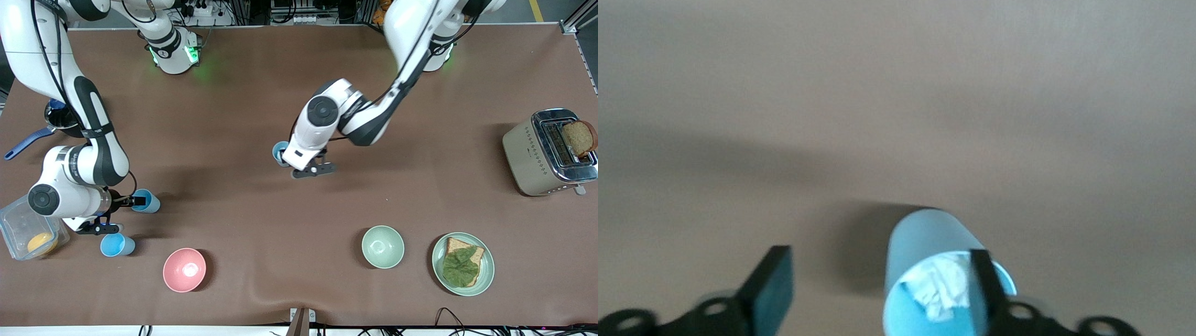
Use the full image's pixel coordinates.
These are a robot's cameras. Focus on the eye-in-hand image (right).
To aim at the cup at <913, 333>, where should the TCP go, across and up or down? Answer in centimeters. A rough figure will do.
Right: 1 centimeter, then down: 7 centimeters.
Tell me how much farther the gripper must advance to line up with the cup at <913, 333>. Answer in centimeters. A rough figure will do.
Approx. 7 centimeters.
